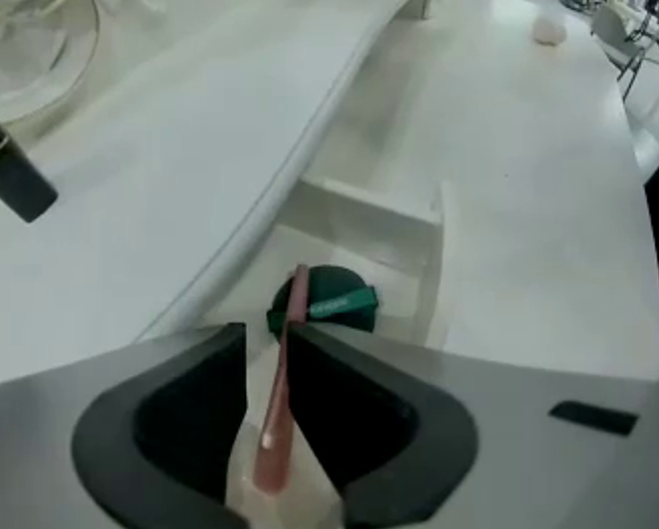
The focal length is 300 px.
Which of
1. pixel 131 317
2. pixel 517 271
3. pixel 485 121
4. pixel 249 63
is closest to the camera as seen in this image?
pixel 131 317

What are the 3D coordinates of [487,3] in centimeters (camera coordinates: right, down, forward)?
(33.0, -45.6, 41.8)

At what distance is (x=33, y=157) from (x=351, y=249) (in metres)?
0.19

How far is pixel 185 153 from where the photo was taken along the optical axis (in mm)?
114

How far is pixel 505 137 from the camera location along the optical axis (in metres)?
0.26

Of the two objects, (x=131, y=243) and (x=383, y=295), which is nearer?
(x=131, y=243)

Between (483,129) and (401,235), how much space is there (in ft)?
0.59

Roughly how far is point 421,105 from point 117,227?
0.28 metres

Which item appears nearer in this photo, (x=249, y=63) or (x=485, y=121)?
(x=249, y=63)

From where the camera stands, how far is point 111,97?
0.423 feet

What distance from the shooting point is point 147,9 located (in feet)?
0.39

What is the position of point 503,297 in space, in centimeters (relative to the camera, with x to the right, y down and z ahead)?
(11.1, 2.5, 19.3)

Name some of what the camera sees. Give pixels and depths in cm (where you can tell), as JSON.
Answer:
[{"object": "green label", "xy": [325, 307]}, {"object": "thin pink stick", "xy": [275, 383]}, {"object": "small open drawer", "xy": [397, 219], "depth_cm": 15.3}]

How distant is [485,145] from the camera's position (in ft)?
0.82

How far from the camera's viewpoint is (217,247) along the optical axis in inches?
3.87

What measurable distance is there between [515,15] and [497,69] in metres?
0.25

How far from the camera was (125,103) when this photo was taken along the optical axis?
127 mm

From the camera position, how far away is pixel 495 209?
0.725 ft
